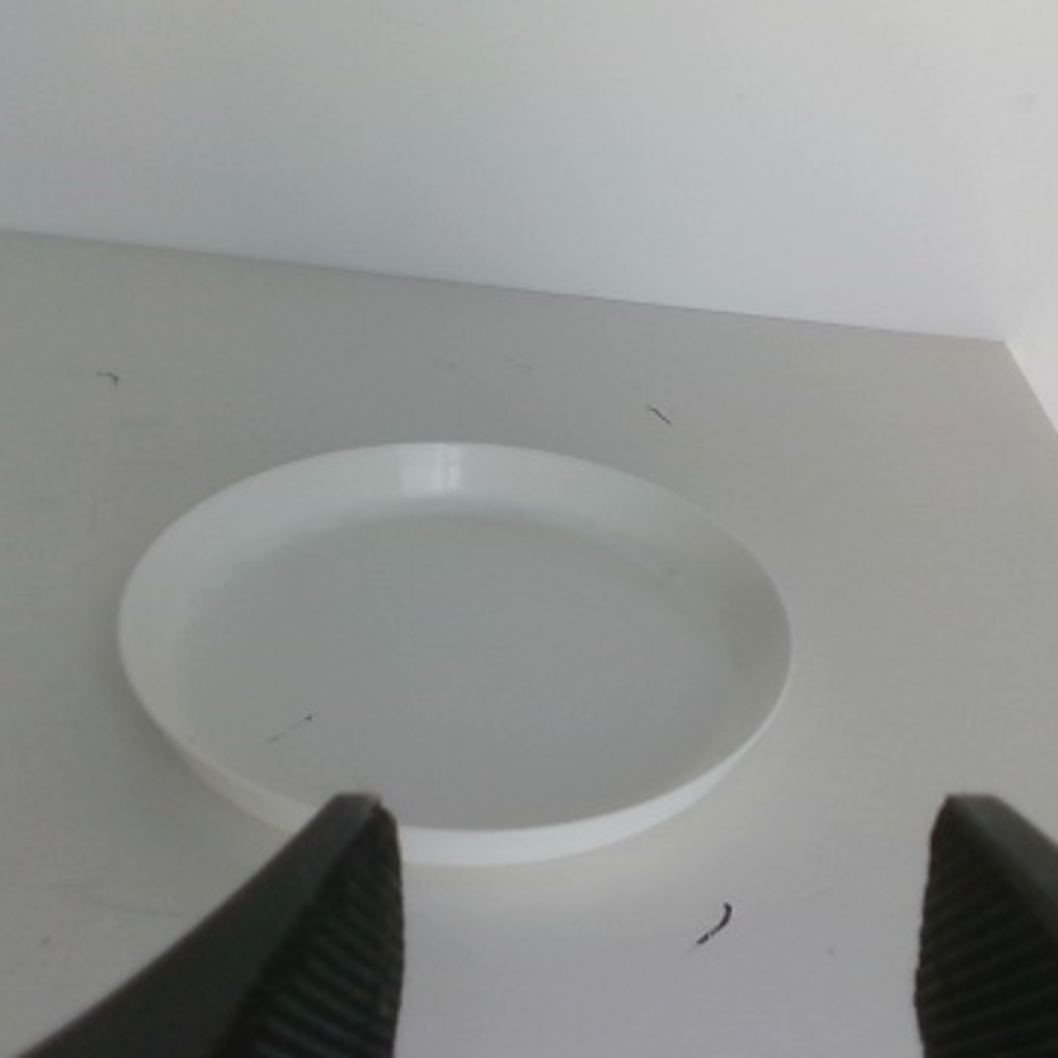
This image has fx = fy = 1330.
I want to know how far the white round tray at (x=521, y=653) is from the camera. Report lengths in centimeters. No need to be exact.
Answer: 39
